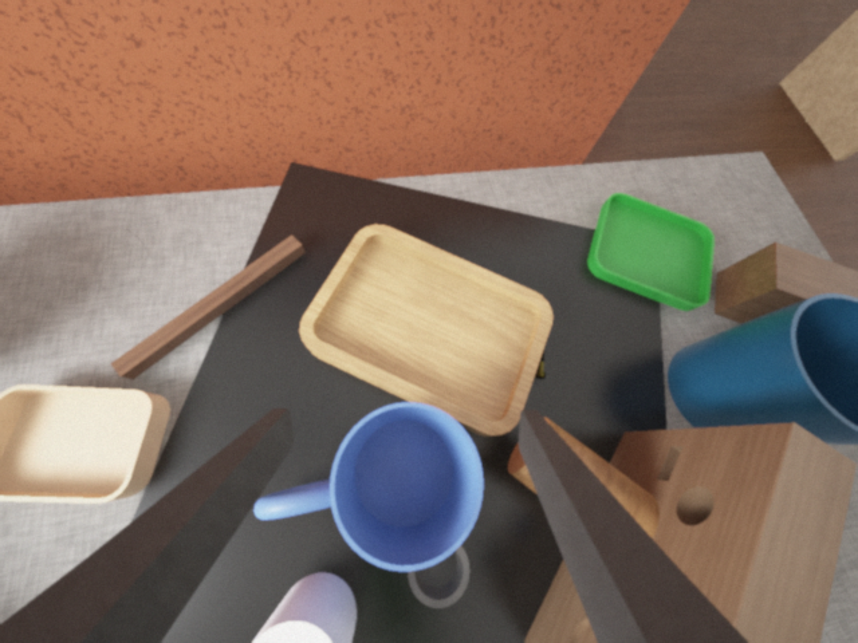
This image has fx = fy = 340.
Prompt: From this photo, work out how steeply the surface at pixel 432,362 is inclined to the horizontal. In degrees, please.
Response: 0 deg

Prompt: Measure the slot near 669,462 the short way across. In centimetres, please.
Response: 0.9 cm

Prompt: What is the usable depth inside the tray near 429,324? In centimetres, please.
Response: 1.1 cm

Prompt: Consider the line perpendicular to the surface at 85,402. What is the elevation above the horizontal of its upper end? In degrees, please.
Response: 89 deg

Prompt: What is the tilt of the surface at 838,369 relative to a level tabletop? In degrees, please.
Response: 88 deg

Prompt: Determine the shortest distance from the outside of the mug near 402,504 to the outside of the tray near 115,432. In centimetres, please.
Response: 8.3 cm

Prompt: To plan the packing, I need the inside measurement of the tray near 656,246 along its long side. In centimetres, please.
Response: 9.4 cm

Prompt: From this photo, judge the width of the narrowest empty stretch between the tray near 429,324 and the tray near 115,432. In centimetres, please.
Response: 9.4 cm

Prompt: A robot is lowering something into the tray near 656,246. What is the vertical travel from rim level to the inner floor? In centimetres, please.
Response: 0.8 cm

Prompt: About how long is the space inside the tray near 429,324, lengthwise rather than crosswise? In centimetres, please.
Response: 14.2 cm

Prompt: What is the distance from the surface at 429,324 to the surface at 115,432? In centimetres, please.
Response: 21.0 cm

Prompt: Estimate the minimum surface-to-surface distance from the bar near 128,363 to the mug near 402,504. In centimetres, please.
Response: 12.4 cm

